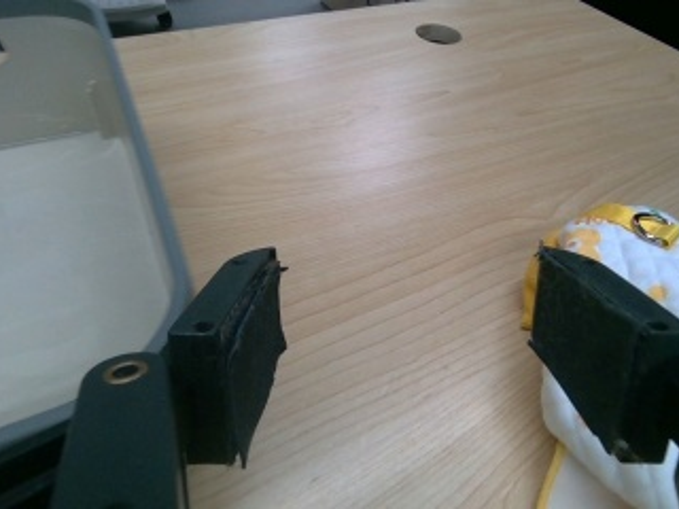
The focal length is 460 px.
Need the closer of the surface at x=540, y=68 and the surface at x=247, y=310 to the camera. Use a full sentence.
Comparing how far the surface at x=540, y=68 and the surface at x=247, y=310 are from the camera, the nearer is the surface at x=247, y=310.
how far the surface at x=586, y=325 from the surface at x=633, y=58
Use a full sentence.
A string stretched from the surface at x=586, y=325 to the surface at x=633, y=58 would measure 20.8 inches.
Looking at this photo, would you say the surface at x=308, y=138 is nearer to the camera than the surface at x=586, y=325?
no
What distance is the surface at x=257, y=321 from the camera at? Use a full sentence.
Looking through the camera, the surface at x=257, y=321 is about 3.3 inches away.
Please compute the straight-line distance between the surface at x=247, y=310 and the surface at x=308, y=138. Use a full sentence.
A string stretched from the surface at x=247, y=310 to the surface at x=308, y=138 would measure 11.0 inches.
